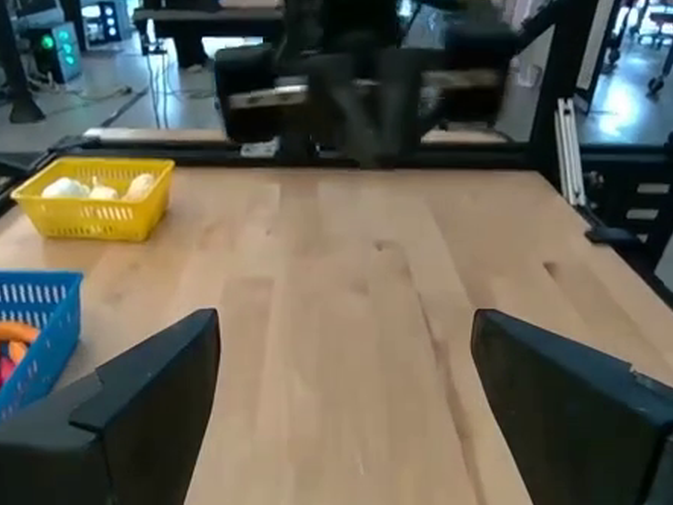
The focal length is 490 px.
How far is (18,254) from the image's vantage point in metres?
0.509

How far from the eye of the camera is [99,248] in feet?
1.721

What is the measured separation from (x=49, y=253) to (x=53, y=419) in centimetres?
53.2

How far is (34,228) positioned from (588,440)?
0.623 meters

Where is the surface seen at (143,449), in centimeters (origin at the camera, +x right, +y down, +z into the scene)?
(-2.7, 2.7, 6.7)

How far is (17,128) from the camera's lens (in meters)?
3.220

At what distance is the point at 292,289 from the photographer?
18.76 inches

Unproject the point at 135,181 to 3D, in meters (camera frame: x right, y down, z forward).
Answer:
(-0.237, -0.083, 0.567)

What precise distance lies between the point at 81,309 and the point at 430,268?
0.343m

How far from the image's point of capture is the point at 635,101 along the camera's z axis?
3680 millimetres

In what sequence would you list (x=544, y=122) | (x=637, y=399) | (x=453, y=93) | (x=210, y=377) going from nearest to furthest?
(x=637, y=399) < (x=210, y=377) < (x=453, y=93) < (x=544, y=122)

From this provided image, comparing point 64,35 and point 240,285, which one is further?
point 64,35

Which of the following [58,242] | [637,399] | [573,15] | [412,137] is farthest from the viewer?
[573,15]

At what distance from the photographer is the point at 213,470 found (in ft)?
1.009

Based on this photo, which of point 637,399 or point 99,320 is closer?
point 637,399

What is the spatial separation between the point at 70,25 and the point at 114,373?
510.6 centimetres

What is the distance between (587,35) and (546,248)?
1.013 ft

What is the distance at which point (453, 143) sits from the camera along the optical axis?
78.8cm

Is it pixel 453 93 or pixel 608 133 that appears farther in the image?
pixel 608 133

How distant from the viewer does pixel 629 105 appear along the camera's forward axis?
11.826ft

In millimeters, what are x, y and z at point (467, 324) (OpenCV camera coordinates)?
(114, 64, 443)

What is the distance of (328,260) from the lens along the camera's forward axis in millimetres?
522

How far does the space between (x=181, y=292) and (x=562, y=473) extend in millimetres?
427
